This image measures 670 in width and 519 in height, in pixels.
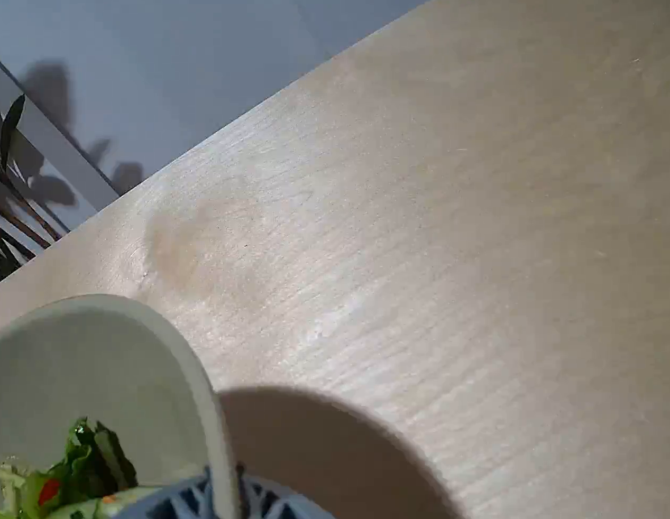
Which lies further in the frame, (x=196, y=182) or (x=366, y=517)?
(x=196, y=182)

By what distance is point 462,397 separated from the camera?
0.640 ft

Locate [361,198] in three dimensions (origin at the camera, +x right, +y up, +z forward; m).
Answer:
(0.016, 0.036, 0.308)

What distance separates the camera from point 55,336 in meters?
0.18

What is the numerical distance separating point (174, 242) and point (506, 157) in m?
0.23

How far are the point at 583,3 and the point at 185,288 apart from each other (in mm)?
316

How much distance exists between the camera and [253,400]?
0.24 metres

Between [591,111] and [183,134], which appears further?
[183,134]

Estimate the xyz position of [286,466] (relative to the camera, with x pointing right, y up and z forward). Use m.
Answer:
(-0.018, -0.085, 0.205)

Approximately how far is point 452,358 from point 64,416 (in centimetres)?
15.9

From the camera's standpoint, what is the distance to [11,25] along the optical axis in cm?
142.1

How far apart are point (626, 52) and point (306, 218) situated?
198 millimetres

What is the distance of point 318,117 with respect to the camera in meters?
0.40

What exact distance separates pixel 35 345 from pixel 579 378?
201mm

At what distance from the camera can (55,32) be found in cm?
146.4

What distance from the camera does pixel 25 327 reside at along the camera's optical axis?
180 millimetres

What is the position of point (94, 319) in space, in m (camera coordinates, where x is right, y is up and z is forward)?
(-0.082, -0.019, 0.166)

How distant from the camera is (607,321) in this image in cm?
19.2

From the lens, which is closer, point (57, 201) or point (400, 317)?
point (400, 317)

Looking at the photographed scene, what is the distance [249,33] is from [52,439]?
1.60m

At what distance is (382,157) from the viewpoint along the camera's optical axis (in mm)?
326

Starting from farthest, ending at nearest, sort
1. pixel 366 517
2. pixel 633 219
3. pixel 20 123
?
pixel 20 123
pixel 633 219
pixel 366 517

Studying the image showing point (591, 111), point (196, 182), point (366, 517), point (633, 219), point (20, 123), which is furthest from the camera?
point (20, 123)
